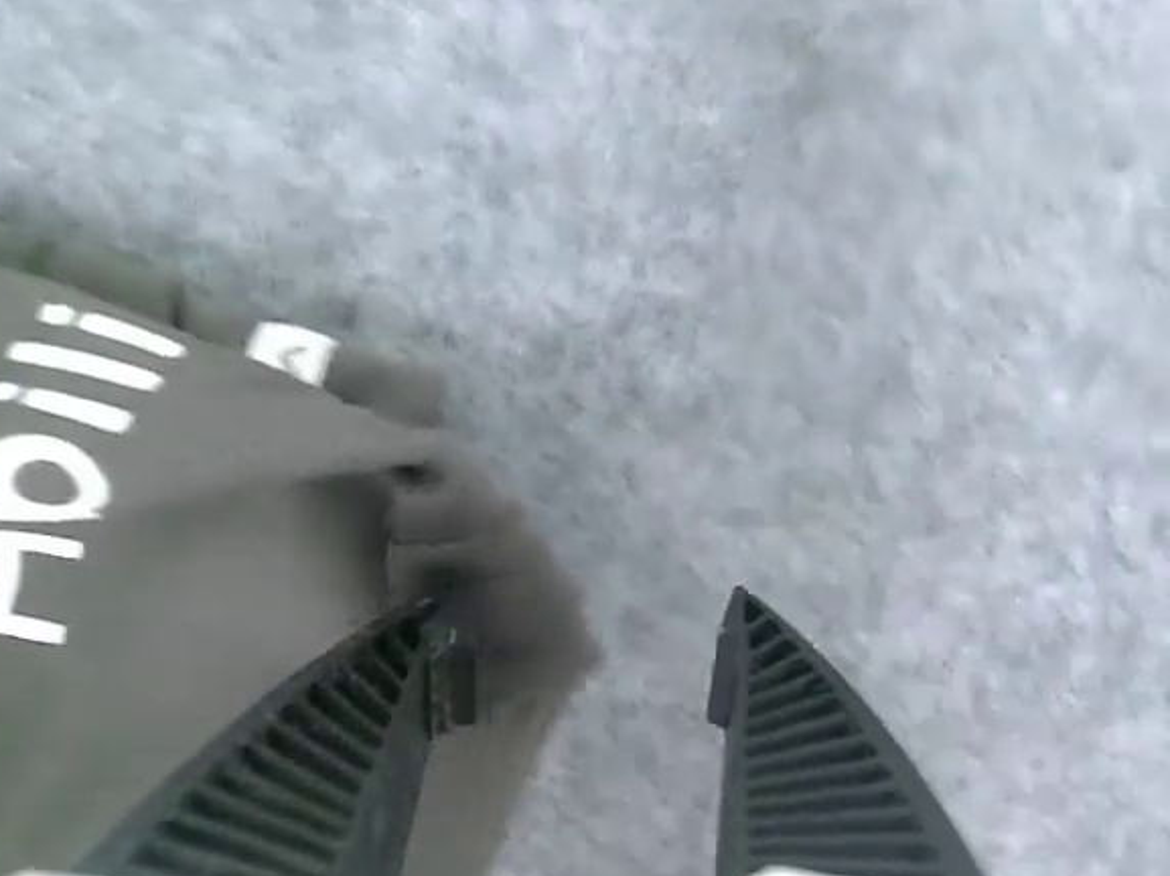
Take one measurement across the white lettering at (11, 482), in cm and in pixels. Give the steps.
True size ≈ 1.2 cm
Endpoints: (11, 436), (11, 520)
Size in the image = 520 − 436 = 84 px
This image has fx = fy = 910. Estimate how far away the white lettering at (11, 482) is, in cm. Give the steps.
Depth = focal length × true size ÷ size in the image = 910 × 1.2 ÷ 84 = 13.0 cm
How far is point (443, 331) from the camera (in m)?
0.151
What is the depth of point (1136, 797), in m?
0.183
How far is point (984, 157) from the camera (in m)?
0.168
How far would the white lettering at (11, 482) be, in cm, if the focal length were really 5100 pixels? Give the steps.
Depth = focal length × true size ÷ size in the image = 5100 × 1.2 ÷ 84 = 72.9 cm
